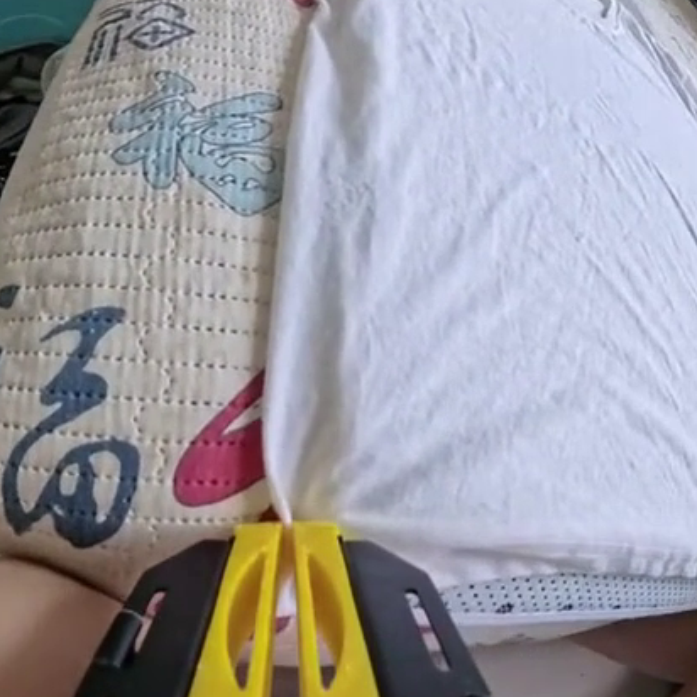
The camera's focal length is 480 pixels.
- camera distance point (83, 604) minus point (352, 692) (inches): 2.8
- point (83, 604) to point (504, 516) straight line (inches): 7.0
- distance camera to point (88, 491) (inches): 5.7
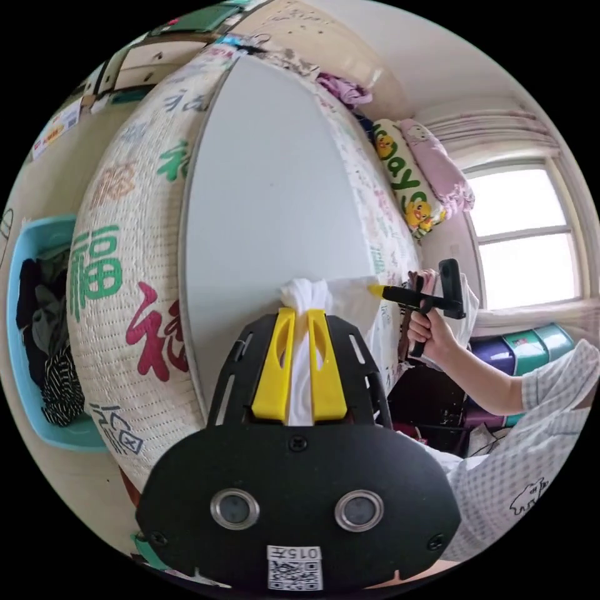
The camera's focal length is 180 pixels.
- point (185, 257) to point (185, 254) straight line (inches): 0.1
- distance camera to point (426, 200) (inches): 33.7
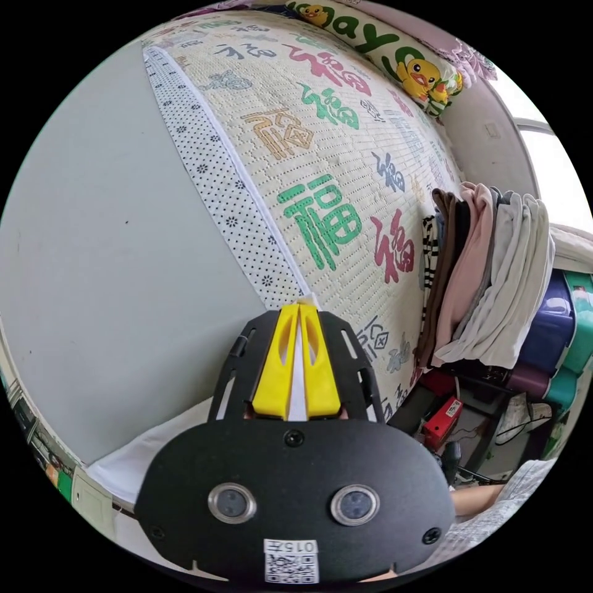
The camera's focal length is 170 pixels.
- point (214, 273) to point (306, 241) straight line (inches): 4.0
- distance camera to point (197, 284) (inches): 5.0
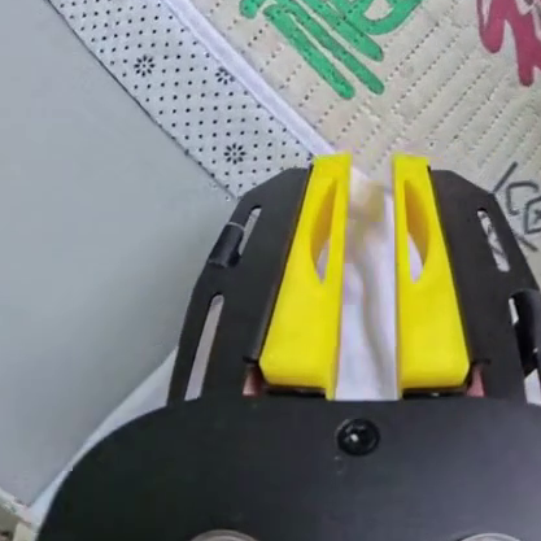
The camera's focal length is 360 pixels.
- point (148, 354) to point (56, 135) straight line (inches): 5.0
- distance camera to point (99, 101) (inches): 6.3
